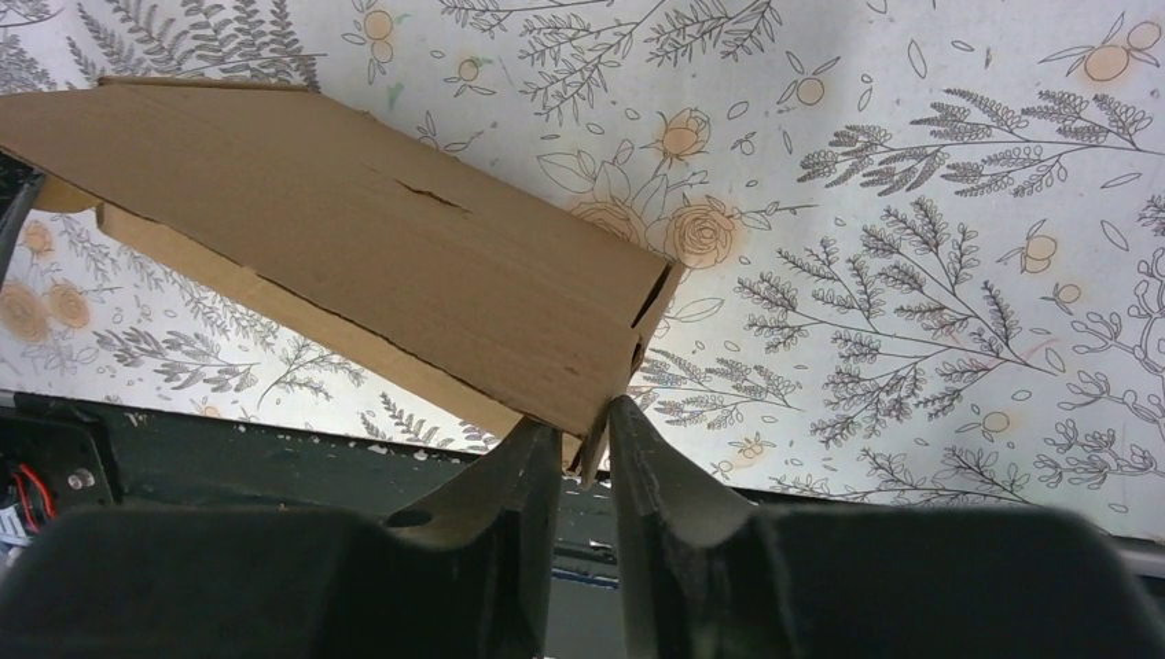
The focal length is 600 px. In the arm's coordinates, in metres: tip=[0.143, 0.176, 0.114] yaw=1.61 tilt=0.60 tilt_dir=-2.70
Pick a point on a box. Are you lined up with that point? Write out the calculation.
Box: pixel (478, 295)
Spot straight below the gripper: (655, 296)
Error right in the image ≈ -0.025 m
Error up in the image ≈ 0.029 m
Image right, in the arm's axes = (cos(yaw), sin(yaw)) = (cos(1.61), sin(1.61)) = (-0.039, 0.999)
Image up, in the arm's axes = (-sin(yaw), cos(yaw)) = (-0.999, -0.039)
Move = error right × image right + error up × image up = -0.025 × (-0.039, 0.999) + 0.029 × (-0.999, -0.039) = (-0.028, -0.026) m
Target = tip + move = (0.143, 0.176) + (-0.028, -0.026) = (0.115, 0.150) m
Length of the move = √((-0.028)² + (-0.026)²) = 0.038 m
Lined up (within 0.02 m)? 0.038 ≥ 0.02, so no
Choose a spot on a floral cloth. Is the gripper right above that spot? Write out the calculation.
Floral cloth: pixel (884, 157)
Spot straight below the gripper: (655, 296)
Error right in the image ≈ 0.081 m
Error up in the image ≈ 0.057 m
Image right, in the arm's axes = (cos(yaw), sin(yaw)) = (cos(1.61), sin(1.61)) = (-0.039, 0.999)
Image up, in the arm's axes = (-sin(yaw), cos(yaw)) = (-0.999, -0.039)
Move = error right × image right + error up × image up = 0.081 × (-0.039, 0.999) + 0.057 × (-0.999, -0.039) = (-0.060, 0.079) m
Target = tip + move = (0.143, 0.176) + (-0.060, 0.079) = (0.083, 0.255) m
Length of the move = √((-0.060)² + 0.079²) = 0.099 m
Lined up (within 0.02 m)? 0.099 ≥ 0.02, so no
